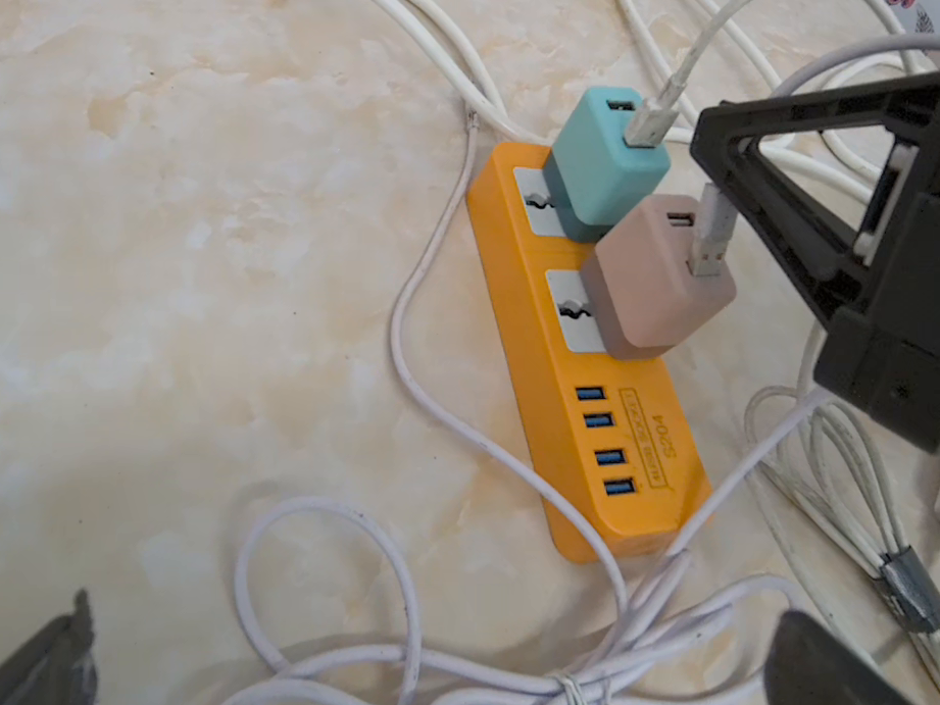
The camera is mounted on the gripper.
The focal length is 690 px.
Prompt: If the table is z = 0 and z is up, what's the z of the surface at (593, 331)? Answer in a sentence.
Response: It's 0.033 meters up.

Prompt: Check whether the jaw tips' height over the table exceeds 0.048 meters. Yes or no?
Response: yes

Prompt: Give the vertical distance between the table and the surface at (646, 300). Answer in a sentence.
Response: It's 0.059 meters up.

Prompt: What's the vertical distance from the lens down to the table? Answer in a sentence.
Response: It's 0.222 meters up.

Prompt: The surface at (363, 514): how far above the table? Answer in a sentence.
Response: Its height is 0.000 meters.

